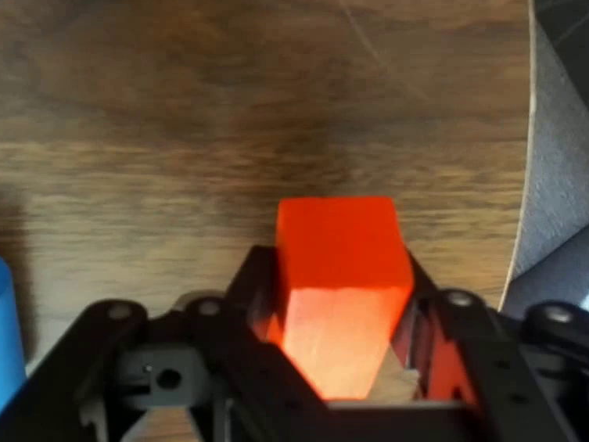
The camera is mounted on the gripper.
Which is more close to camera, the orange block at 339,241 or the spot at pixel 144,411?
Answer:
spot at pixel 144,411
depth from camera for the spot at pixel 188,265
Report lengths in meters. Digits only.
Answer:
0.183
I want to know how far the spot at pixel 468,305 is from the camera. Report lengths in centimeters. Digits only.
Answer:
13.6
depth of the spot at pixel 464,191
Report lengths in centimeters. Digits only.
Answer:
19.3
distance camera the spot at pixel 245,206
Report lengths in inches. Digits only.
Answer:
6.9
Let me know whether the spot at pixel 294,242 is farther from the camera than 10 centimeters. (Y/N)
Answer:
Y
